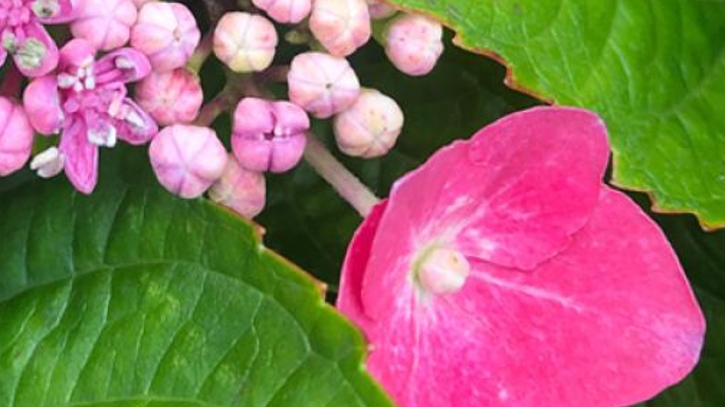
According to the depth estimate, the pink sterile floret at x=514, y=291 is 181 mm from the camera.
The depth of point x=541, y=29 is 166 mm.
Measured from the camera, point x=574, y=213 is 174 mm away.
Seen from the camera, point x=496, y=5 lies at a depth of 162 mm.
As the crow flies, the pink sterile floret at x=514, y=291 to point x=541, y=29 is 25 mm.
